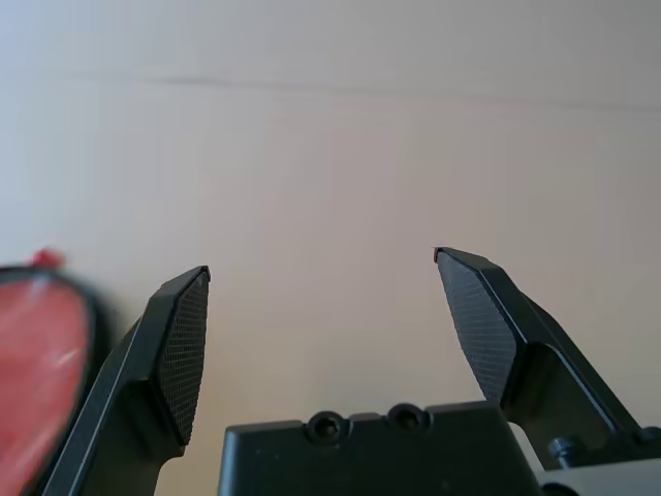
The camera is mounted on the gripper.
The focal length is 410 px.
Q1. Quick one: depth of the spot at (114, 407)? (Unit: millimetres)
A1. The depth is 73 mm.

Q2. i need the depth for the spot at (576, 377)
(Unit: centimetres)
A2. The depth is 7.4 cm.

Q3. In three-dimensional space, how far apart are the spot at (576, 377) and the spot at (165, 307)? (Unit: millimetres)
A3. roughly 88 mm

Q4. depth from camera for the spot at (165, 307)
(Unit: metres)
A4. The spot at (165, 307) sits about 0.098 m away.

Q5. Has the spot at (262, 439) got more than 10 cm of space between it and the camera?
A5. no

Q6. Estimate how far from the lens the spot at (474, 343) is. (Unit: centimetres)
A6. 10.6 cm.

